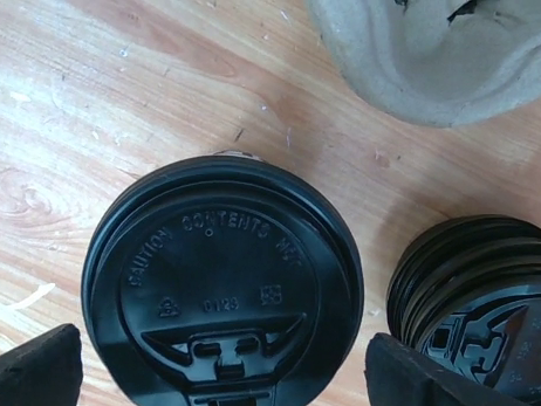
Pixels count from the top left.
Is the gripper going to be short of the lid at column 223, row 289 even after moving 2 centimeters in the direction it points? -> Nope.
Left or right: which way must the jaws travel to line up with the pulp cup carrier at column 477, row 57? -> right
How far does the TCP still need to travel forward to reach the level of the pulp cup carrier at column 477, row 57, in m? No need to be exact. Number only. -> 0.08
